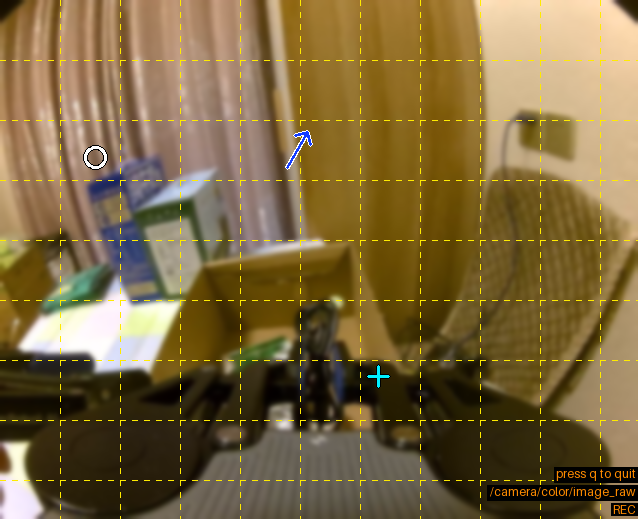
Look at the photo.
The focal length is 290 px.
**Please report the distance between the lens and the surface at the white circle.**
about 118.2 cm

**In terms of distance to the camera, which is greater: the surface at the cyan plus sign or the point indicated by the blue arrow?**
the point indicated by the blue arrow

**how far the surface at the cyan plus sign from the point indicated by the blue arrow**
about 62.1 cm

